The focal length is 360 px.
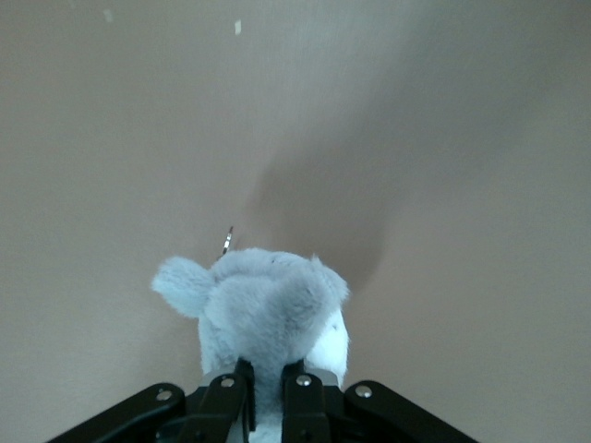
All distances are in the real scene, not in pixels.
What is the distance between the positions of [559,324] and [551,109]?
164 millimetres

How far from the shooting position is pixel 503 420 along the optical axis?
0.291 meters

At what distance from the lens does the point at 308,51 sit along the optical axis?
24.1 centimetres

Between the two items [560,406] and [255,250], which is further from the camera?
[560,406]

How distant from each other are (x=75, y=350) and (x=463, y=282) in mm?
303

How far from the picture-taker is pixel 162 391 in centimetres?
11.0

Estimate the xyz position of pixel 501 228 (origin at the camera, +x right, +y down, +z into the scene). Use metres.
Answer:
(0.152, 0.004, 0.263)

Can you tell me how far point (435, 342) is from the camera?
279mm

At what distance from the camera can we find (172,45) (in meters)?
0.240

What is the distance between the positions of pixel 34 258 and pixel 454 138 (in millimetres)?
318

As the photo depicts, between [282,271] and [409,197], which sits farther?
[409,197]

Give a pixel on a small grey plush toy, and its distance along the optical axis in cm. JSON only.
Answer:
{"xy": [269, 315], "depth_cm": 13.2}

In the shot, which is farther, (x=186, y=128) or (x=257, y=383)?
(x=186, y=128)

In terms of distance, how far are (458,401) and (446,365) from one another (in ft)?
0.113

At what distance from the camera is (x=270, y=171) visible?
0.837 ft

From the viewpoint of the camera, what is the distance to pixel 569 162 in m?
0.255

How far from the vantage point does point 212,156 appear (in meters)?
0.253

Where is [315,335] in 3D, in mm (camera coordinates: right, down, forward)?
(7, 43, 136)
